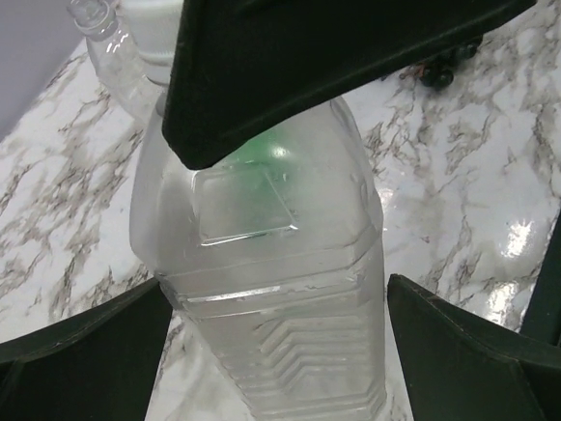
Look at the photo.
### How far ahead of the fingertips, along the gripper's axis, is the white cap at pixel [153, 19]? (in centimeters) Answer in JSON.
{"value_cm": 0.9}

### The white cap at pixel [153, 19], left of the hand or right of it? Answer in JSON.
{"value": "left"}

